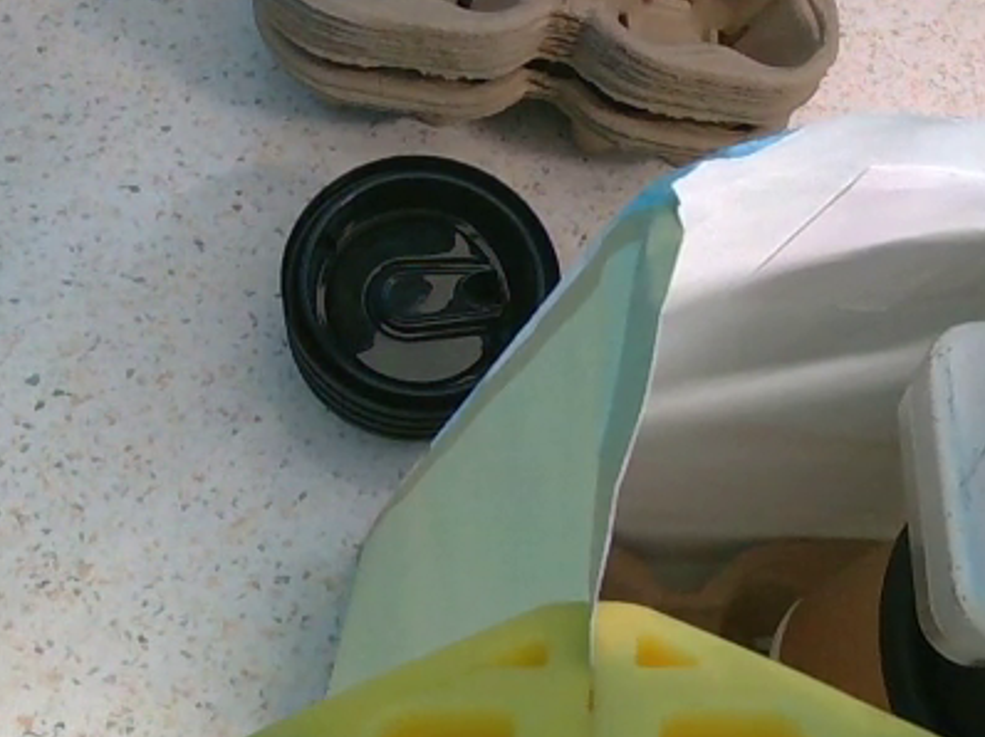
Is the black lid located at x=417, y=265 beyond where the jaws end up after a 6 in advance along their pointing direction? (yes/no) Yes.
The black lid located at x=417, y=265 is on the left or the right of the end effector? Left, judging by the image.
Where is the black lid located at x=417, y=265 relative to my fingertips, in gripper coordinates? You'd move 2.4 in left, 2.6 in down and 9.1 in forward.
